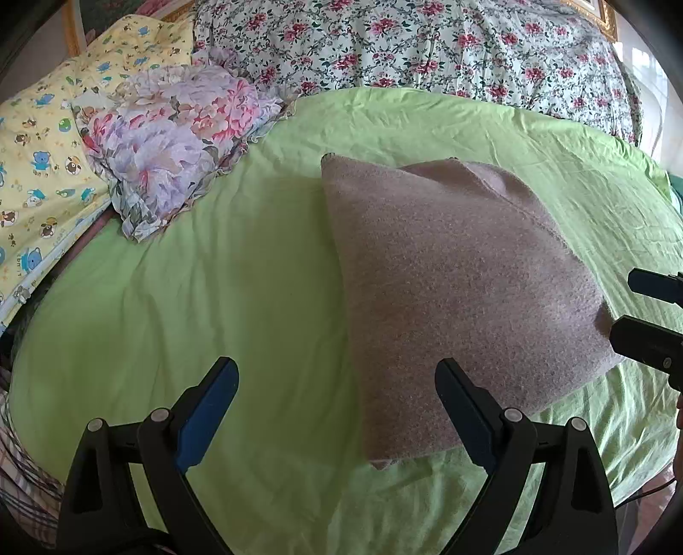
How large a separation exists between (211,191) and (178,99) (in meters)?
0.190

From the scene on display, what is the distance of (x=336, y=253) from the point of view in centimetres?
25.8

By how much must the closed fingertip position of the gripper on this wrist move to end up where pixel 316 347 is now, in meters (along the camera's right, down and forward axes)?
(-0.016, 0.013, 0.072)

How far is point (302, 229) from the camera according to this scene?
284 millimetres

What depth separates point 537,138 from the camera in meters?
0.373

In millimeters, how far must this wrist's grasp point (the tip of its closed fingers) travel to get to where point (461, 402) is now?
66

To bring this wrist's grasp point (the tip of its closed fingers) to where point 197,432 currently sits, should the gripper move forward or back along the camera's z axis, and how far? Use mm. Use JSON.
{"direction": "back", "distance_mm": 62}

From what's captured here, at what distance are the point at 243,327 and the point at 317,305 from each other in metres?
0.069

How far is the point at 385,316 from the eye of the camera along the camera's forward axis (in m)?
0.160

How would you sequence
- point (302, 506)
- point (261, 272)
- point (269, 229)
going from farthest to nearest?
point (269, 229) > point (261, 272) > point (302, 506)

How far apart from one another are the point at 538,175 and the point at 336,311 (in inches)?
16.23

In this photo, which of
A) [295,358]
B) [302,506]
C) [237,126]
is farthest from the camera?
[237,126]

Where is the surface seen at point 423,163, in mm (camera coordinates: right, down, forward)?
(105, -149, 282)

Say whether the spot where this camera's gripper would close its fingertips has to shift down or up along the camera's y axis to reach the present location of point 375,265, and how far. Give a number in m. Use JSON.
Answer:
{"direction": "up", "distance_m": 0.049}

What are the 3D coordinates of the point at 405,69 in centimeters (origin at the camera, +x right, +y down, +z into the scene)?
(14.9, -47.0, 41.0)

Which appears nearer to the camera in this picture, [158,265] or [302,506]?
[302,506]

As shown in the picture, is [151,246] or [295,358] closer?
[295,358]

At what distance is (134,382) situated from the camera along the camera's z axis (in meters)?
0.185

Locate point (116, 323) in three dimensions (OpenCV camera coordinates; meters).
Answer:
(-0.247, 0.041, 0.218)

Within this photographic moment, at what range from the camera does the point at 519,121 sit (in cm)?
39.3

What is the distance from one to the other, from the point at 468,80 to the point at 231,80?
0.502 metres

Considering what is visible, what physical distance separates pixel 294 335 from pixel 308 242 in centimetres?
10.5

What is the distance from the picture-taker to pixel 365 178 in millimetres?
252

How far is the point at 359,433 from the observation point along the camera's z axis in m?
0.161

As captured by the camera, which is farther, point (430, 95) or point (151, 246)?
point (430, 95)

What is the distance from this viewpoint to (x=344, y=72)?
43.7 cm

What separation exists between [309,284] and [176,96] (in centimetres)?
41.5
